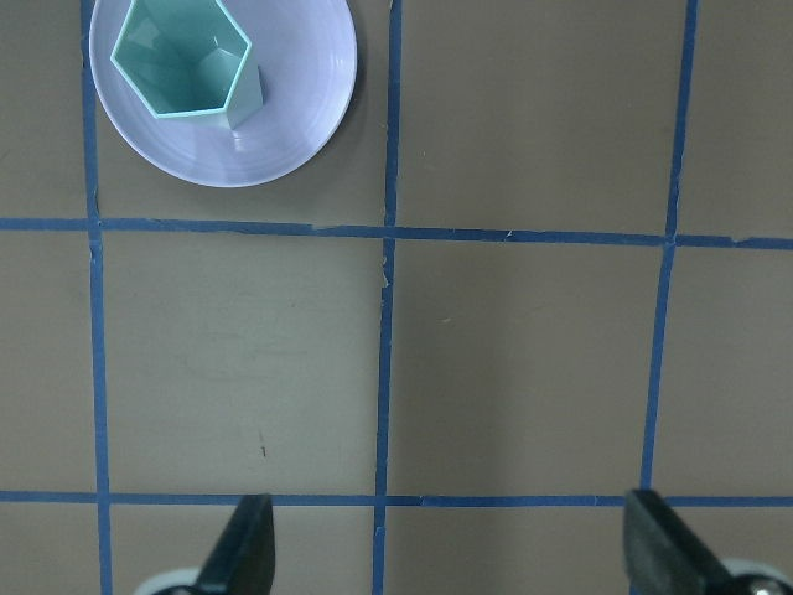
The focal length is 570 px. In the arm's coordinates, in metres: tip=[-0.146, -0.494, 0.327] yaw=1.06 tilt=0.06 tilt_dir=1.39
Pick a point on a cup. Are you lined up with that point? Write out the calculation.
Cup: pixel (182, 52)
Going straight down, the gripper lands at: (394, 330)
Gap right in the image ≈ -0.155 m
Gap up in the image ≈ 0.221 m
Image right, in the arm's axes = (cos(yaw), sin(yaw)) = (cos(1.06), sin(1.06)) = (0.489, 0.872)
Image up, in the arm's axes = (-sin(yaw), cos(yaw)) = (-0.872, 0.489)
Move = gap right × image right + gap up × image up = -0.155 × (0.489, 0.872) + 0.221 × (-0.872, 0.489) = (-0.269, -0.027) m
Goal = tip + move = (-0.146, -0.494) + (-0.269, -0.027) = (-0.415, -0.521) m
Length of the move = √((-0.269)² + (-0.027)²) = 0.270 m
Lined up (within 0.02 m)? 0.270 ≥ 0.02, so no
